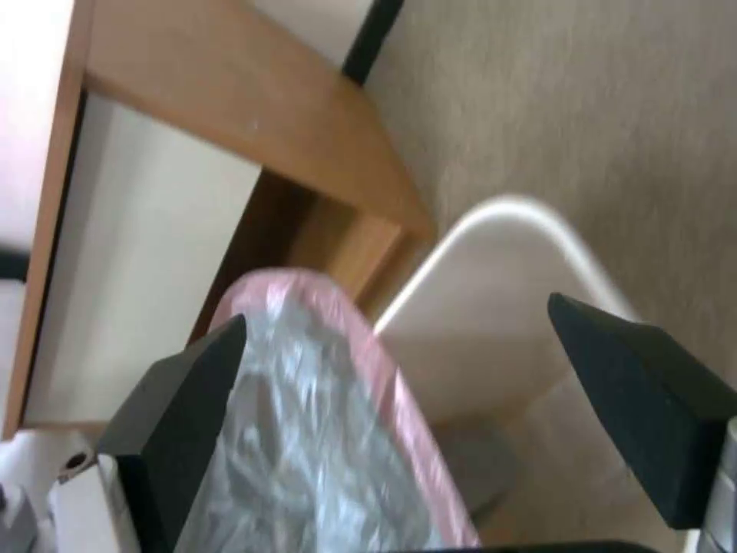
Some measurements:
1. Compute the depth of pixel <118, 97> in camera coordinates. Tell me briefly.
It's about 0.287 m away.
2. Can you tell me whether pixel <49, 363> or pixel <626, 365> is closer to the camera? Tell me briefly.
Looks like pixel <626, 365>.
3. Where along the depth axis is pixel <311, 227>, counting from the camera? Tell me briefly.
Looks like 0.671 m.
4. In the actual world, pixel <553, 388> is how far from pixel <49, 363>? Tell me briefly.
It comes to 0.558 m.
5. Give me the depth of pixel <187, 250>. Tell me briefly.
About 0.397 m.
